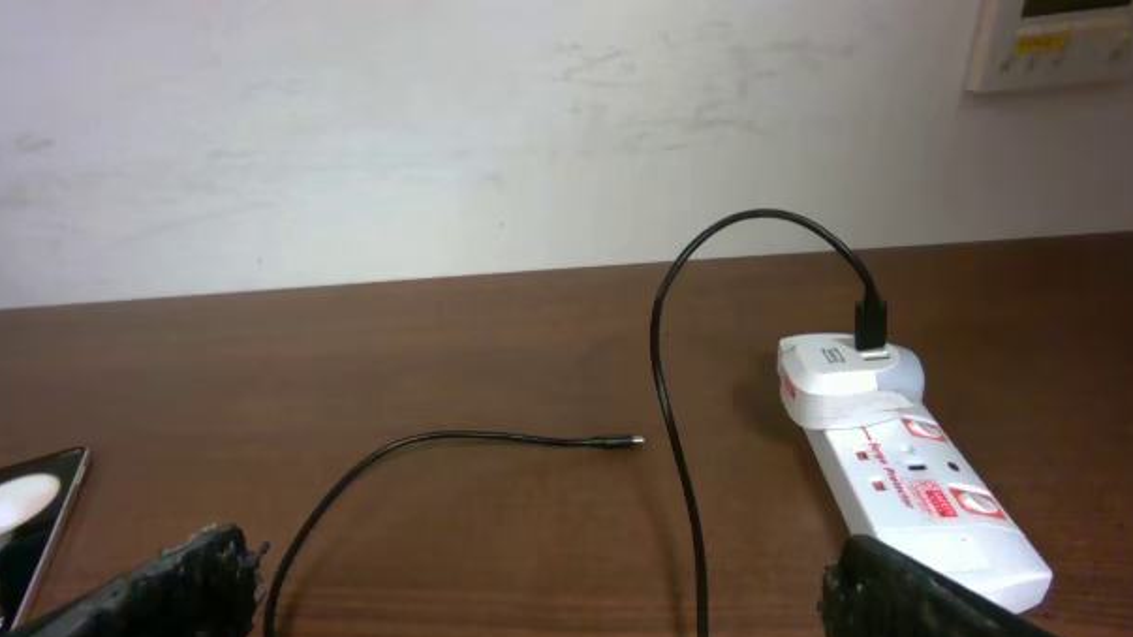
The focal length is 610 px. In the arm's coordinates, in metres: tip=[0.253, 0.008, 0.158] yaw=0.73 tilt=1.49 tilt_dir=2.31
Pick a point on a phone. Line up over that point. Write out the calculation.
Phone: at (12, 506)
Where the gripper would land: below the picture
Gap right in the picture ≈ -0.355 m
Gap up in the picture ≈ 0.210 m
Picture right, in the arm's axes = (cos(yaw), sin(yaw)) = (cos(0.73), sin(0.73)) = (0.745, 0.667)
Picture up, in the arm's axes = (-sin(yaw), cos(yaw)) = (-0.667, 0.745)
Move = gap right · picture right + gap up · picture up = -0.355 · (0.745, 0.667) + 0.210 · (-0.667, 0.745) = (-0.405, -0.080) m
New position = tip + move = (0.253, 0.008) + (-0.405, -0.080) = (-0.152, -0.072) m
Length of the move = √((-0.405)² + (-0.080)²) = 0.413 m
Already lined up (within 0.02 m)? 0.413 ≥ 0.02, so no
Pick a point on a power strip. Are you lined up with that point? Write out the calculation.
Power strip: at (917, 500)
Where the gripper would land: below the picture
Gap right in the picture ≈ 0.157 m
Gap up in the picture ≈ 0.144 m
Picture right, in the arm's axes = (cos(yaw), sin(yaw)) = (cos(0.73), sin(0.73)) = (0.745, 0.667)
Picture up, in the arm's axes = (-sin(yaw), cos(yaw)) = (-0.667, 0.745)
Move = gap right · picture right + gap up · picture up = 0.157 · (0.745, 0.667) + 0.144 · (-0.667, 0.745) = (0.021, 0.212) m
New position = tip + move = (0.253, 0.008) + (0.021, 0.212) = (0.274, 0.220) m
Length of the move = √(0.021² + 0.212²) = 0.213 m
Lined up (within 0.02 m)? 0.213 ≥ 0.02, so no
